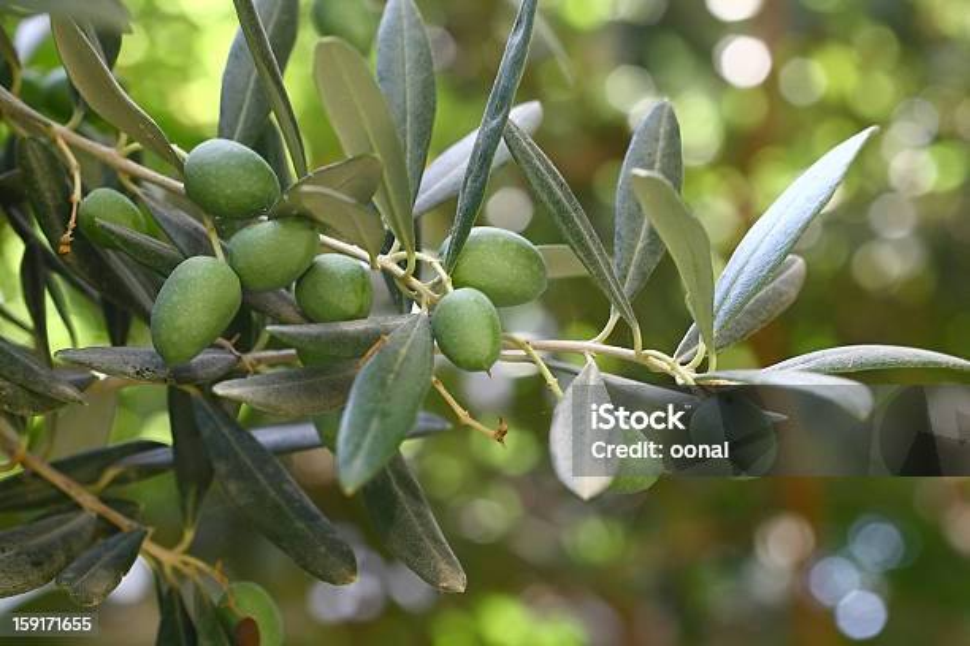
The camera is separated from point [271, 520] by 409 mm.
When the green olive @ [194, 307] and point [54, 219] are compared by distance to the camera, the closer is the green olive @ [194, 307].
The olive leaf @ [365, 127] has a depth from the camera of 341 mm.
